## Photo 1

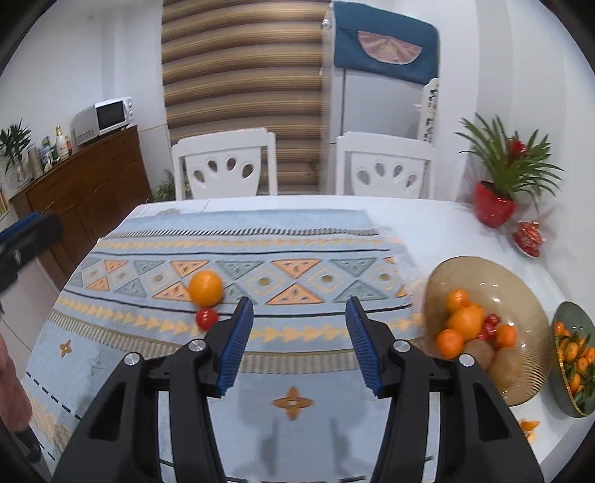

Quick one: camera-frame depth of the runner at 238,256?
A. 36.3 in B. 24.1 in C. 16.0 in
C. 16.0 in

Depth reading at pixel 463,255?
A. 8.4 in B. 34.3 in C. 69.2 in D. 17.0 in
D. 17.0 in

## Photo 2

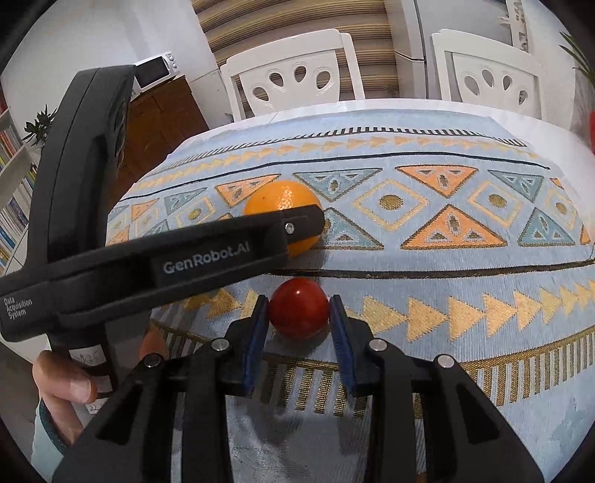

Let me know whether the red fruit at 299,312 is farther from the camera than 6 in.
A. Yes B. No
B. No

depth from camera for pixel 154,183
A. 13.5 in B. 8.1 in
A. 13.5 in

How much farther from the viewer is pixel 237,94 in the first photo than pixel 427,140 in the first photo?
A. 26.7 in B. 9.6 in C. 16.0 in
A. 26.7 in

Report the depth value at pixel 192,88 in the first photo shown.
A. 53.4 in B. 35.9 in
A. 53.4 in

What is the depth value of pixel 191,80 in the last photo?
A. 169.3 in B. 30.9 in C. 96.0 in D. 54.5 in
D. 54.5 in

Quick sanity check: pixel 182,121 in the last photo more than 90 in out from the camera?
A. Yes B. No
B. No

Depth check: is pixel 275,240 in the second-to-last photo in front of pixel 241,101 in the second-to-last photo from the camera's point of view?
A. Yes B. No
A. Yes

